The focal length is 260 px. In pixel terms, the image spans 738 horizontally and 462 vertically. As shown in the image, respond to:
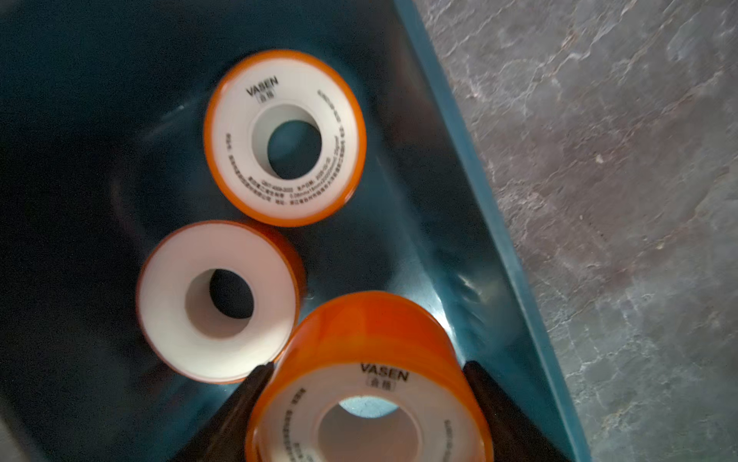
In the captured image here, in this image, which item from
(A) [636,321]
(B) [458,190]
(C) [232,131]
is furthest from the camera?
(A) [636,321]

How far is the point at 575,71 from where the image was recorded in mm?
144

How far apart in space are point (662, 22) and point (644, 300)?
150mm

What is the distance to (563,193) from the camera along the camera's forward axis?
0.150 m

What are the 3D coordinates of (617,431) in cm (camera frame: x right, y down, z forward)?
(16.2, 12.1, 16.6)

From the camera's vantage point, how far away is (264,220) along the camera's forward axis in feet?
0.379

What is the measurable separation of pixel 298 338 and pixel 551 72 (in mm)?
179

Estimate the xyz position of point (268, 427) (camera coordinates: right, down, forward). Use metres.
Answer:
(-0.025, 0.048, 0.067)

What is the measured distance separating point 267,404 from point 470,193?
80 millimetres

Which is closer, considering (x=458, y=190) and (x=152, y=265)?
(x=458, y=190)

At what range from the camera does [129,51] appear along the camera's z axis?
0.093m

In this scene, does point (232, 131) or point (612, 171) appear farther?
point (612, 171)

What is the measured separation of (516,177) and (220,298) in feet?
0.582

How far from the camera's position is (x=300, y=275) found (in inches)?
5.05

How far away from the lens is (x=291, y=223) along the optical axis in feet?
0.382

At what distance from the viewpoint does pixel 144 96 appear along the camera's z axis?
11.2 cm

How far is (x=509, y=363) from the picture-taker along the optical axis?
0.112m

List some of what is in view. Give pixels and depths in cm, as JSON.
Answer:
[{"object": "orange sealing tape roll", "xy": [371, 332], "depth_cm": 7.1}]
